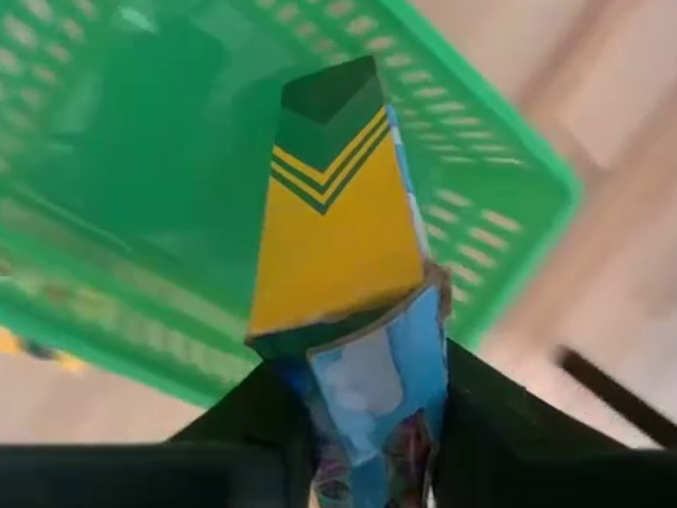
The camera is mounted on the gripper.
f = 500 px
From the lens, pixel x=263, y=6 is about 154 mm away.
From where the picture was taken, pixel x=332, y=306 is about 67 mm away.
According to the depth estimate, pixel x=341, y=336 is 66 mm from the camera.
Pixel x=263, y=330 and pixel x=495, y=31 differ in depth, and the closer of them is pixel x=263, y=330.
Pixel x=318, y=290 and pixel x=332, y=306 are 3 mm apart.
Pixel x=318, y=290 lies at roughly 69 mm from the camera.
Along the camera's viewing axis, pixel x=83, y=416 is 182 mm out.
